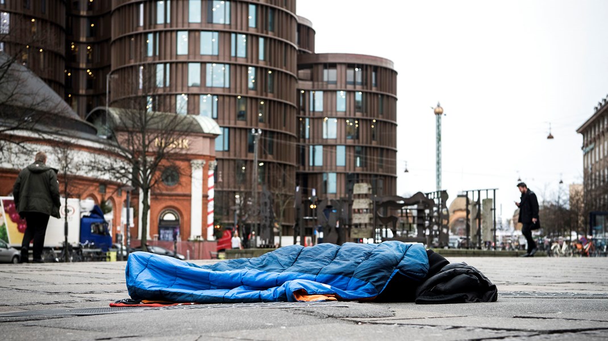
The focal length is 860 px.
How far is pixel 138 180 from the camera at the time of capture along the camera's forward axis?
39.8 meters

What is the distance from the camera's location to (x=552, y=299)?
701 cm

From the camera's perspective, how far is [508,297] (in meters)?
7.40

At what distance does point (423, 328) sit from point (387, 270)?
94.1 inches

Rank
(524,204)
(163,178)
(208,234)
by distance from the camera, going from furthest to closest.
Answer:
(208,234), (163,178), (524,204)

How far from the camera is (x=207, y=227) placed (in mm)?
65812

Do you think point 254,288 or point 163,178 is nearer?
point 254,288

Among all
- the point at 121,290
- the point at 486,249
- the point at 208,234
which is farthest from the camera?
the point at 208,234

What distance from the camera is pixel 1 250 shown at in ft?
106

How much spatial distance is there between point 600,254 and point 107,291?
3545cm

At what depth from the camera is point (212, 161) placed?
64.2 metres

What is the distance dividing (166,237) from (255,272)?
59582mm

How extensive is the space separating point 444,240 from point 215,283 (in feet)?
90.7

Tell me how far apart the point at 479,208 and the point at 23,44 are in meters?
17.6

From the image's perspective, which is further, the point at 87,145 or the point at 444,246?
the point at 87,145

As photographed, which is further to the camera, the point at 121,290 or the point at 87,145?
the point at 87,145

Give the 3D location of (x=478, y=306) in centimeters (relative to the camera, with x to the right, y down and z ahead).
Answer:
(128, 100, 630)

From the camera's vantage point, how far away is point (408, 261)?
7.04 metres

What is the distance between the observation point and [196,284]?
23.4ft

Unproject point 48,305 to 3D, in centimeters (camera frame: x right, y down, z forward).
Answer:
(-202, 106, 675)

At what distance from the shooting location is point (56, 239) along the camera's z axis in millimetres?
38125

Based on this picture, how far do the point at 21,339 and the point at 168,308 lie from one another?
1.74 m

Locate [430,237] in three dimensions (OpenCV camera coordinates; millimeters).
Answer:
(5021, 2639, 33812)
